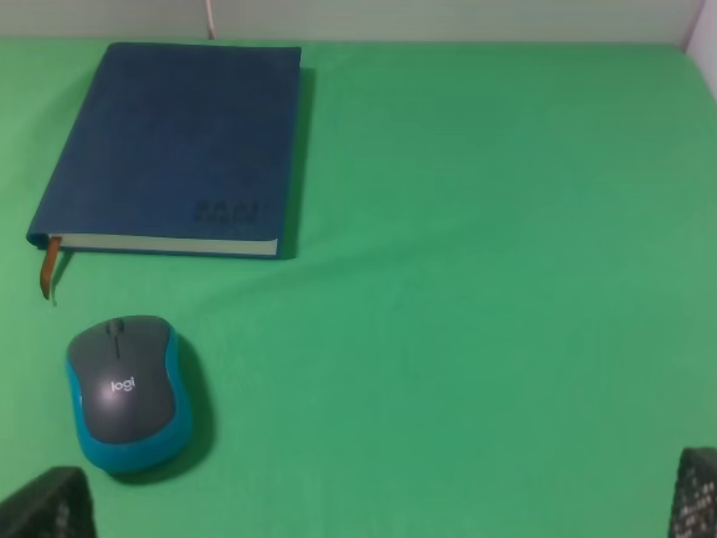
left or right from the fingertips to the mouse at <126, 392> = left
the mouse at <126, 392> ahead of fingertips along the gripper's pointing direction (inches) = 9.1
